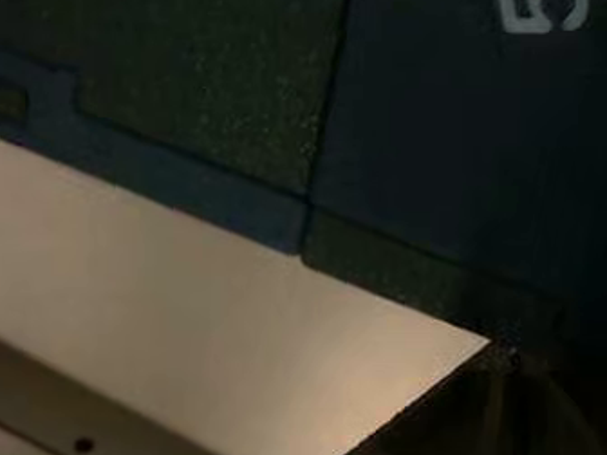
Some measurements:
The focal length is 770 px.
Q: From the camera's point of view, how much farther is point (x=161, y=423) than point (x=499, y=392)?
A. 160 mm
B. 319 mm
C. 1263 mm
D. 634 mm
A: A
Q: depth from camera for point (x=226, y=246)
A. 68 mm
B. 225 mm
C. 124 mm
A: B
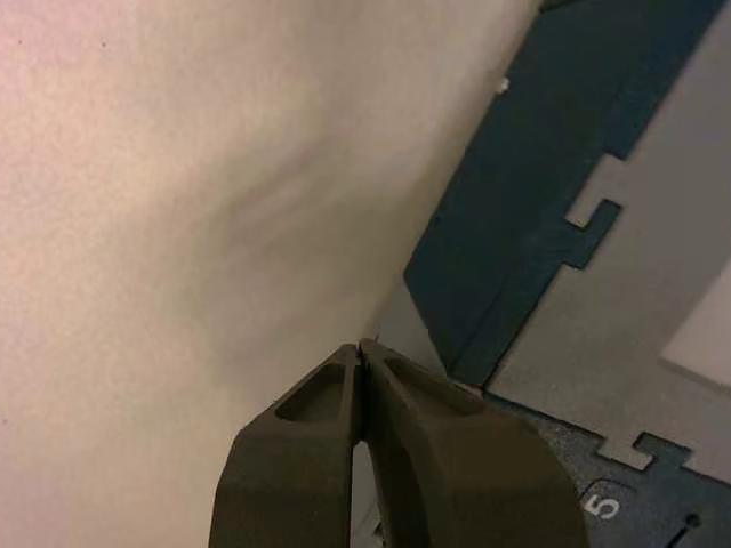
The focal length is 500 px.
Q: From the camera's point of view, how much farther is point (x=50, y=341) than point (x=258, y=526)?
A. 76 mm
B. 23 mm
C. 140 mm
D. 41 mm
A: C
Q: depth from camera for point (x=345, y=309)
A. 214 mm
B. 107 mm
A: A
